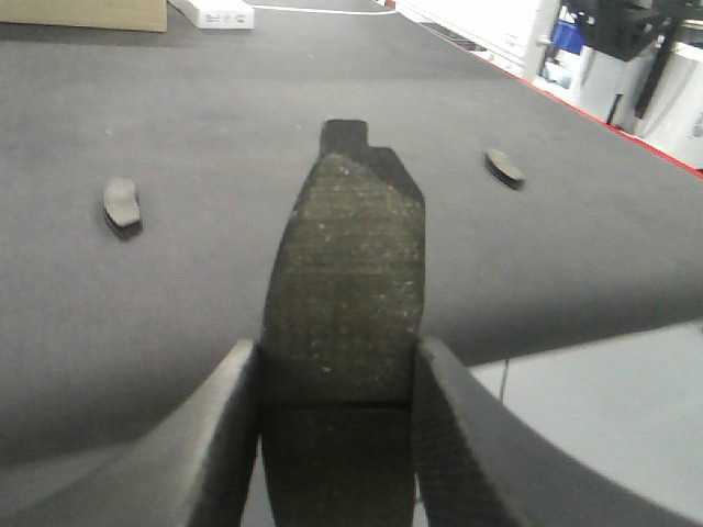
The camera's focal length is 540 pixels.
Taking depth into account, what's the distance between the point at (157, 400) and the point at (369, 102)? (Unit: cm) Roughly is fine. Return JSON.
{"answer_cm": 73}
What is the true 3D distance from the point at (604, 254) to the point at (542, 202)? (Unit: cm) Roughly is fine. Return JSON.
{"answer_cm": 12}
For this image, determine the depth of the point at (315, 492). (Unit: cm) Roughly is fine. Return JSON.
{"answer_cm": 12}
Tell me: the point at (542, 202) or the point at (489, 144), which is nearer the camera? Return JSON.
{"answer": "point at (542, 202)"}
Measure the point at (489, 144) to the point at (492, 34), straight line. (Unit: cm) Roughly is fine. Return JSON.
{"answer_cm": 65}
